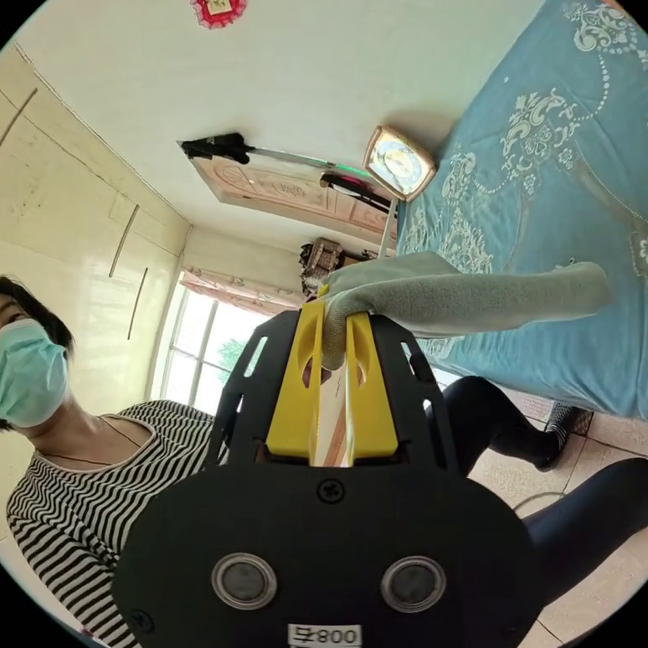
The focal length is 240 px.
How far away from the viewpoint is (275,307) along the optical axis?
132.02 inches

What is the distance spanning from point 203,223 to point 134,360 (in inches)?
95.76

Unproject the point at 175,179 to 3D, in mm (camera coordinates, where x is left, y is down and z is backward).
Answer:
(1671, -1577, -2007)

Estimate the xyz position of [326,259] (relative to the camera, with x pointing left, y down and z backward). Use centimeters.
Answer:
(-2.4, -73.7, -261.2)

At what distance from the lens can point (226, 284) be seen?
3.366 metres

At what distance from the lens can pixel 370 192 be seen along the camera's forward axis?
4.638 ft

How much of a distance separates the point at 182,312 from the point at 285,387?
4.251 m

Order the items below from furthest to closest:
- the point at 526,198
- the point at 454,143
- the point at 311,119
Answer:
1. the point at 311,119
2. the point at 454,143
3. the point at 526,198

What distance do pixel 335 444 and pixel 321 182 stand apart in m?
3.488

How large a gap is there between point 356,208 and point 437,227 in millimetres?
1286

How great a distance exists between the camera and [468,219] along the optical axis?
0.590 m

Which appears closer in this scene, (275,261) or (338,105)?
(338,105)

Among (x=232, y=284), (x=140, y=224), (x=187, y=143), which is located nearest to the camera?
(x=187, y=143)

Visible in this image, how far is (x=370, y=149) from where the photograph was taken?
1.048 meters

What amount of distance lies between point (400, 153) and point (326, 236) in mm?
1658

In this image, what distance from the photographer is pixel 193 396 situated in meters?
3.614

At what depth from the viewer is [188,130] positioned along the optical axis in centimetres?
118.1

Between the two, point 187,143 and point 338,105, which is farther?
point 187,143

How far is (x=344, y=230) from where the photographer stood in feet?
7.733

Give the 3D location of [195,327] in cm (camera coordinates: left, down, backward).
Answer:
(215.4, 8.1, -361.7)

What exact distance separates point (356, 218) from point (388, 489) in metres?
2.366

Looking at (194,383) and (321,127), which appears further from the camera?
(194,383)

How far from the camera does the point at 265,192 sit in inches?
81.70
